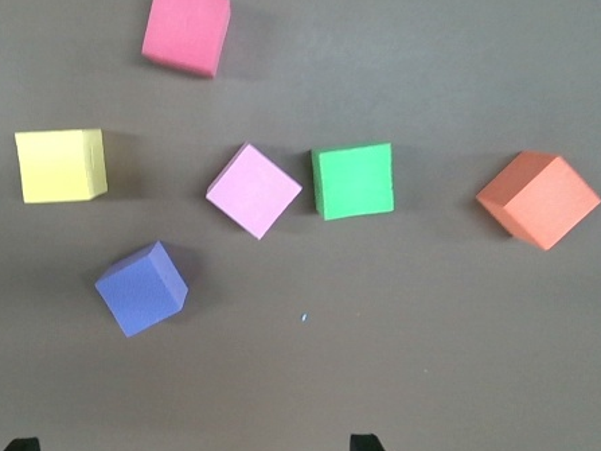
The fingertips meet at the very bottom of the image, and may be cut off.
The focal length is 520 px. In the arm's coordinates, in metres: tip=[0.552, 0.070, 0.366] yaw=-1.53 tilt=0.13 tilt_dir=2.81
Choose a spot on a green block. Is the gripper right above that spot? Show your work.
Green block: at (354, 185)
Where the gripper would land: (233, 227)
Gap right in the image ≈ 0.107 m
Gap up in the image ≈ 0.048 m
Image right, in the arm's axes = (cos(yaw), sin(yaw)) = (cos(-1.53), sin(-1.53)) = (0.041, -0.999)
Image up, in the arm's axes = (-sin(yaw), cos(yaw)) = (0.999, 0.041)
Move = gap right × image right + gap up × image up = 0.107 × (0.041, -0.999) + 0.048 × (0.999, 0.041) = (0.052, -0.105) m
New position = tip + move = (0.552, 0.070) + (0.052, -0.105) = (0.604, -0.035) m
Distance to move = √(0.052² + (-0.105)²) = 0.117 m
Lined up (within 0.02 m)? 0.117 ≥ 0.02, so no
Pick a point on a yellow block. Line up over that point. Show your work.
Yellow block: at (61, 162)
Where the gripper would land: (233, 227)
Gap right in the image ≈ -0.146 m
Gap up in the image ≈ 0.070 m
Image right, in the arm's axes = (cos(yaw), sin(yaw)) = (cos(-1.53), sin(-1.53)) = (0.041, -0.999)
Image up, in the arm's axes = (-sin(yaw), cos(yaw)) = (0.999, 0.041)
Move = gap right × image right + gap up × image up = -0.146 × (0.041, -0.999) + 0.070 × (0.999, 0.041) = (0.064, 0.149) m
New position = tip + move = (0.552, 0.070) + (0.064, 0.149) = (0.616, 0.219) m
Distance to move = √(0.064² + 0.149²) = 0.162 m
Lined up to begin with (within 0.02 m)? 0.162 ≥ 0.02, so no
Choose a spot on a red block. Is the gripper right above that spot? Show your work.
Red block: at (539, 198)
Where the gripper would land: (233, 227)
Gap right in the image ≈ 0.269 m
Gap up in the image ≈ 0.035 m
Image right, in the arm's axes = (cos(yaw), sin(yaw)) = (cos(-1.53), sin(-1.53)) = (0.041, -0.999)
Image up, in the arm's axes = (-sin(yaw), cos(yaw)) = (0.999, 0.041)
Move = gap right × image right + gap up × image up = 0.269 × (0.041, -0.999) + 0.035 × (0.999, 0.041) = (0.046, -0.267) m
New position = tip + move = (0.552, 0.070) + (0.046, -0.267) = (0.598, -0.197) m
Distance to move = √(0.046² + (-0.267)²) = 0.271 m
Lined up (within 0.02 m)? 0.271 ≥ 0.02, so no
